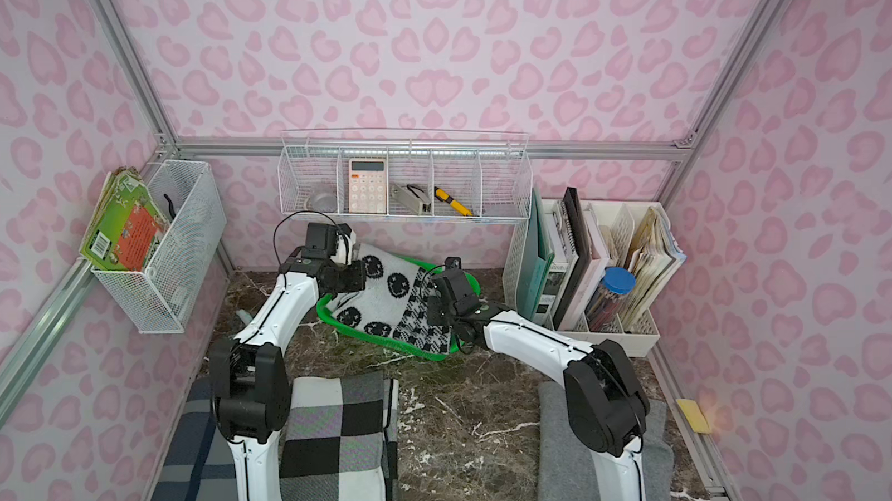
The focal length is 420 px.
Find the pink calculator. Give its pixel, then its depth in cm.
(367, 176), 96.4 cm
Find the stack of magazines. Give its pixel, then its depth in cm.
(655, 254), 88.8 cm
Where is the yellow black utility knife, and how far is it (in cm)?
(458, 207), 99.2 cm
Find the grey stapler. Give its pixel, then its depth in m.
(420, 203), 0.913 m
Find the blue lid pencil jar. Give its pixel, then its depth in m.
(603, 313), 0.981 m
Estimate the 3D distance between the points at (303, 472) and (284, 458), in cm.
5.7
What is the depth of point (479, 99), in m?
0.908
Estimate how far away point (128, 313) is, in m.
0.777
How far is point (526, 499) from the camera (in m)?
0.825
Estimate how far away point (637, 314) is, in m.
1.020
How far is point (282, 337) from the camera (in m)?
0.596
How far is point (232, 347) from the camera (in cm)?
55.8
